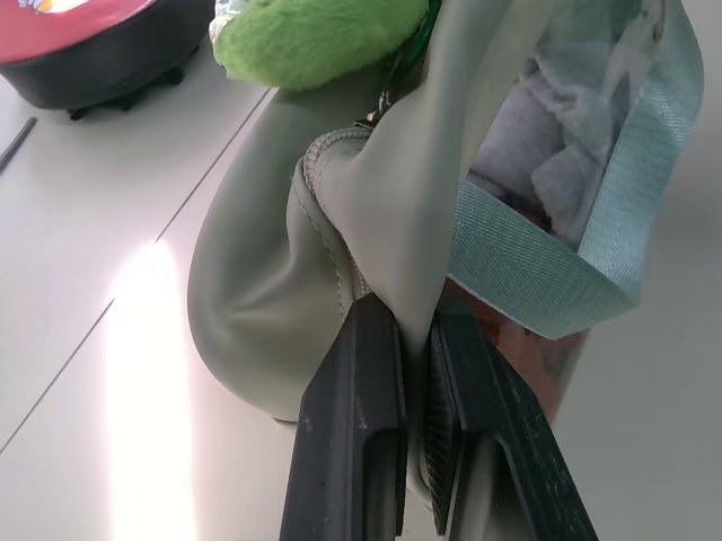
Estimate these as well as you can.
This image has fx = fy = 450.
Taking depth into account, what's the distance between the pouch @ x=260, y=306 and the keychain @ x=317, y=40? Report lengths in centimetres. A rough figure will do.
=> 6 centimetres
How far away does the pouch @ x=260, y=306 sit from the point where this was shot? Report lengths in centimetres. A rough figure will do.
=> 10 centimetres
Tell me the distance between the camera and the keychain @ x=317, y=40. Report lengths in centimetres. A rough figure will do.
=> 10 centimetres
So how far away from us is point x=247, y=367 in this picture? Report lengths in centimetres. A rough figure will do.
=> 11 centimetres
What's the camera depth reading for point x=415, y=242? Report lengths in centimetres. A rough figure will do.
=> 7 centimetres
